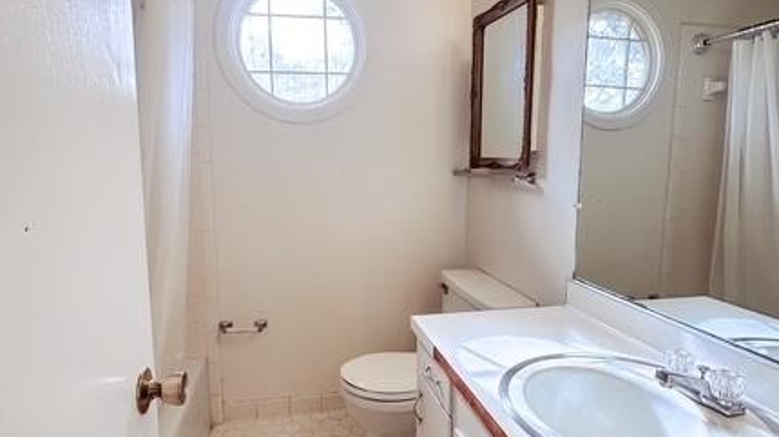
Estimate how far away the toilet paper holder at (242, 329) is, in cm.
236.7
